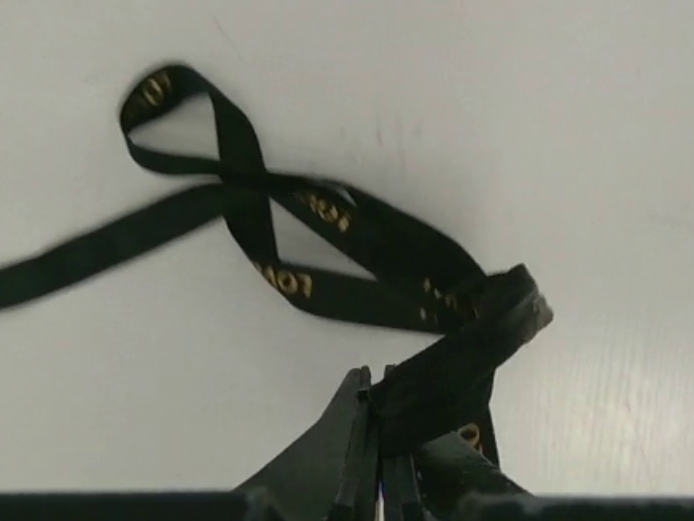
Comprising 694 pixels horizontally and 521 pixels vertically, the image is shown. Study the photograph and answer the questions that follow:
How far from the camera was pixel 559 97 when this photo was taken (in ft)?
1.052

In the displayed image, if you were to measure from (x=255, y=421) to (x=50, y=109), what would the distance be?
0.682 feet

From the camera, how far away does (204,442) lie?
1.081 ft

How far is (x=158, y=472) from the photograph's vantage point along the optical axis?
332 millimetres

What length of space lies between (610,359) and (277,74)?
229 mm

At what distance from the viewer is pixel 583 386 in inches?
11.88

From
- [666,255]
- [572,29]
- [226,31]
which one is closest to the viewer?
[666,255]

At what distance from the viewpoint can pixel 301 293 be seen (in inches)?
12.82

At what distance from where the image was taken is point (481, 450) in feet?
0.992

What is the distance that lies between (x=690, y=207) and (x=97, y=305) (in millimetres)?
314

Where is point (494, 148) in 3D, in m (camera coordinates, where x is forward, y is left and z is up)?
(0.323, -0.076, 0.057)

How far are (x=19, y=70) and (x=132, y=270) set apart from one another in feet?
0.433

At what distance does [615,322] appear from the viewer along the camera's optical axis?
11.93 inches

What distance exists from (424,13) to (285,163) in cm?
10.7

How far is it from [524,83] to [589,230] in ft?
0.272

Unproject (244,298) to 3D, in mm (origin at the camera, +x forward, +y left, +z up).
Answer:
(335, 54, -21)

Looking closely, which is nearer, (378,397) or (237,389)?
(378,397)

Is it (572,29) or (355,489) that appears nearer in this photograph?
(355,489)

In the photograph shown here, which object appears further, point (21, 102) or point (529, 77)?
point (21, 102)

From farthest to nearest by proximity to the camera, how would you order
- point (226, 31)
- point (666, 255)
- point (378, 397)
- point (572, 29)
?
point (226, 31) > point (572, 29) > point (666, 255) > point (378, 397)

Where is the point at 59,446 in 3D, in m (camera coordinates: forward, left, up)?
(0.342, 0.156, -0.102)

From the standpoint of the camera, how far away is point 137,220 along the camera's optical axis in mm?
346

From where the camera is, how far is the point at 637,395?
297 millimetres
